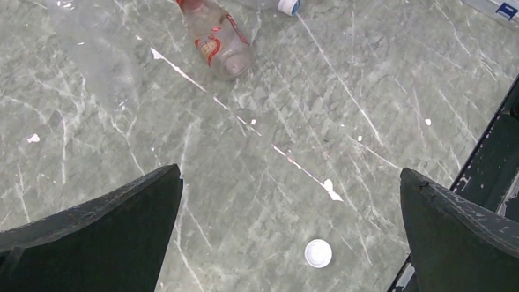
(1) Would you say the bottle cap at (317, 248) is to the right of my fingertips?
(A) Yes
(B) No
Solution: A
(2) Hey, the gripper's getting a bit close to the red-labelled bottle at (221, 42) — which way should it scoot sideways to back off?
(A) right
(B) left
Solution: A
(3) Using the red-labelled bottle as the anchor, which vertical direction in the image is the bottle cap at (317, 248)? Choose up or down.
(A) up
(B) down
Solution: B
